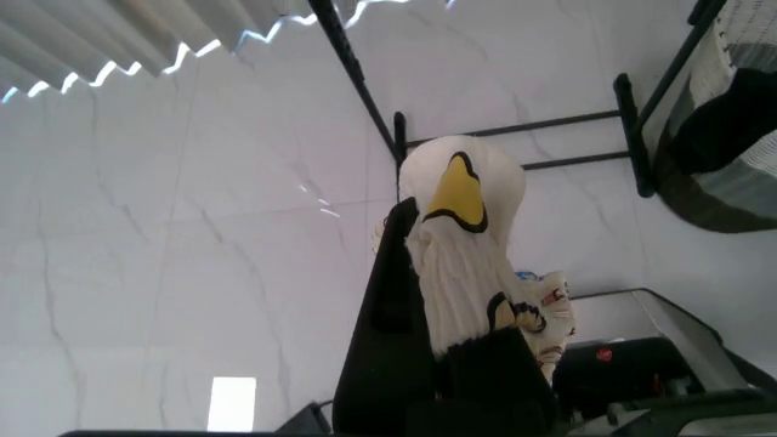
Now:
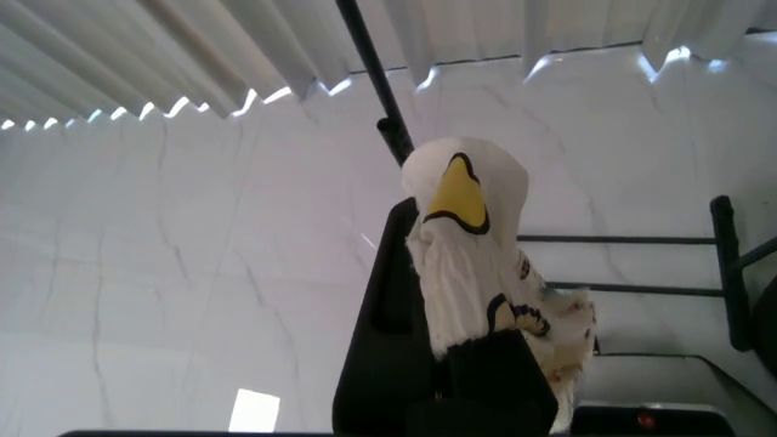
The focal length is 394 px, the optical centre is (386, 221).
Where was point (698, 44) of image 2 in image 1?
out of view
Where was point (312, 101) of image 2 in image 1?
[245, 47]
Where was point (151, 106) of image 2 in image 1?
[74, 76]
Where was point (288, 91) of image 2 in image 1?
[218, 44]
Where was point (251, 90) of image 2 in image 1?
[182, 43]
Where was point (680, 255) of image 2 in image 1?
[593, 129]
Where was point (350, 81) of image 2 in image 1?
[281, 24]
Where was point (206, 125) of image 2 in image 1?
[138, 87]
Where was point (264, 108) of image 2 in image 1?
[197, 61]
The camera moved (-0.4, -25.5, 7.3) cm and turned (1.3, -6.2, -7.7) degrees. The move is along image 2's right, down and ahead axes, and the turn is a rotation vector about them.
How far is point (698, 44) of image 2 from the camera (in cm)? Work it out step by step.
Same point in image 1: out of view, so can't triangulate
Depth by eye ≈ 119.7 cm
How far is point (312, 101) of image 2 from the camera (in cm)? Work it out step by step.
Same point in image 1: (245, 47)
Lens distortion: small
Corrected for the turn = (245, 47) rotated by (-1.3, 6.2, 7.7) degrees = (315, 49)
Parallax in y = 49 − 101 = -52 px
Pixels from centre = 49 − 221 = -172 px
Depth = (focal length × move down − pixels from centre × move ahead) / parallax = (394 × (-25.5) − (-172) × 7.3) / (-52) = (-10047 − (-1255.6)) / (-52) = -8791.4 / (-52) = 169.1 cm
